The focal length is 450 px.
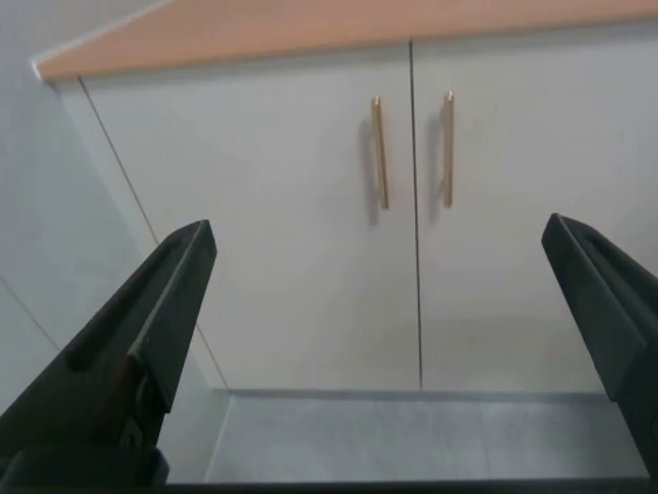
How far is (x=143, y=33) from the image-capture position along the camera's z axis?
59.3cm

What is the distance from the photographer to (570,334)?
0.746 m

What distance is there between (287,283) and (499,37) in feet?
1.529

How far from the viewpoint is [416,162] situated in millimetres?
578

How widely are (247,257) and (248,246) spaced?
0.023 m

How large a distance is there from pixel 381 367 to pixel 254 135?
0.517m

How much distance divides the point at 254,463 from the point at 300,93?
0.756 metres

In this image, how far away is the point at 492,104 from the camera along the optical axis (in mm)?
516

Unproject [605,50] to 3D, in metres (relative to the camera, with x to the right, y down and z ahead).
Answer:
(0.297, -0.211, 0.461)

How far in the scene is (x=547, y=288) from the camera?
686mm

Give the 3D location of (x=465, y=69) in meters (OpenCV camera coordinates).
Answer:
(0.154, -0.200, 0.494)

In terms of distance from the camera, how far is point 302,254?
2.280 feet

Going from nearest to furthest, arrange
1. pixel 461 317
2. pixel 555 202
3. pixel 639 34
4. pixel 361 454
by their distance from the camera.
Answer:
pixel 639 34 → pixel 555 202 → pixel 461 317 → pixel 361 454

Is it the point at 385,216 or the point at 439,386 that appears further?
the point at 439,386

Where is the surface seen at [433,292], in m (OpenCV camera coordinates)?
(0.174, 0.075, 0.724)

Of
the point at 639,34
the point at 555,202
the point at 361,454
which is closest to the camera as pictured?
the point at 639,34

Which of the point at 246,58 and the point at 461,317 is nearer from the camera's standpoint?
the point at 246,58

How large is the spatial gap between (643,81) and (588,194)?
151 millimetres

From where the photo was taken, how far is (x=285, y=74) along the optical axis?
1.706ft

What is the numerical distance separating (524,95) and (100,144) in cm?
54.2

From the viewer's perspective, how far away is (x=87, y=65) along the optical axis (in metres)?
0.540

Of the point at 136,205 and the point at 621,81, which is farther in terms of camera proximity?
the point at 136,205

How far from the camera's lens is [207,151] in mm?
598
